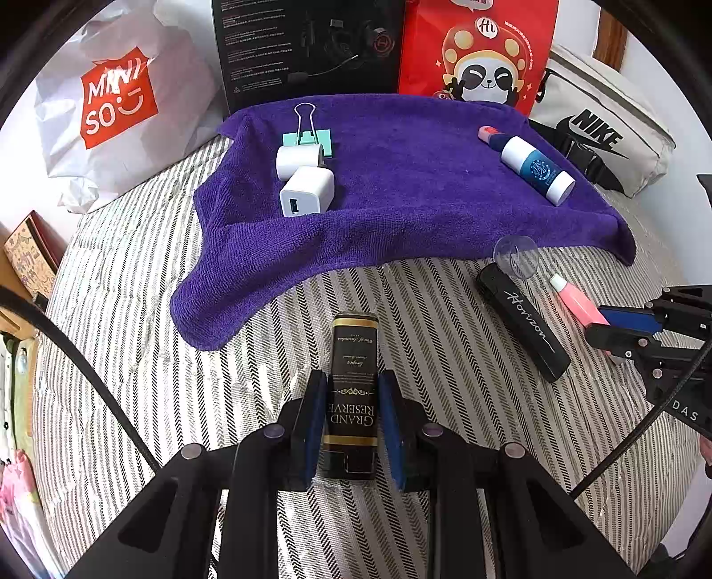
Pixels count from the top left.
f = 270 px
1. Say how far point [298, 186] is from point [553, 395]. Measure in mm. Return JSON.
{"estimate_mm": 195}
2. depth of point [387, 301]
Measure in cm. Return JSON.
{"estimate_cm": 14.9}
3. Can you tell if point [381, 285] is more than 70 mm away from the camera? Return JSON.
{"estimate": true}
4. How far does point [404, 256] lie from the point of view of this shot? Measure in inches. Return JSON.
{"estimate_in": 6.2}
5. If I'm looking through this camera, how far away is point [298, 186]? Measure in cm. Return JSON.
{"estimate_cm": 14.9}
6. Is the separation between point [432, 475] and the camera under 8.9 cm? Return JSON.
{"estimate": true}
